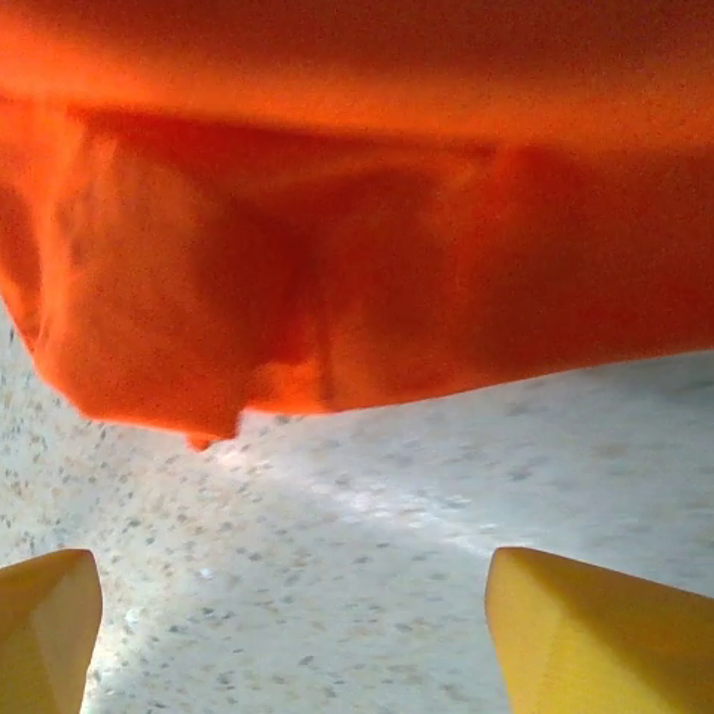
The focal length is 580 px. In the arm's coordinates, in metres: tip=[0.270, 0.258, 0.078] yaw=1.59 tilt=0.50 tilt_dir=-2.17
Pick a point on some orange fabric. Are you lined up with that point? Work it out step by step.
Orange fabric: pixel (229, 207)
Spot straight below the gripper: (392, 456)
Gap right in the picture ~ -0.033 m
Gap up in the picture ~ 0.062 m
Picture right, in the arm's axes = (cos(yaw), sin(yaw)) = (cos(1.59), sin(1.59)) = (-0.019, 1.000)
Picture up, in the arm's axes = (-sin(yaw), cos(yaw)) = (-1.000, -0.019)
Move = gap right * picture right + gap up * picture up = -0.033 * (-0.019, 1.000) + 0.062 * (-1.000, -0.019) = (-0.061, -0.034) m
Target = tip + move = (0.270, 0.258) + (-0.061, -0.034) = (0.209, 0.224) m
Length of the move = sqrt((-0.061)**2 + (-0.034)**2) = 0.070 m
Lined up (within 0.02 m)? 0.070 >= 0.02, so no
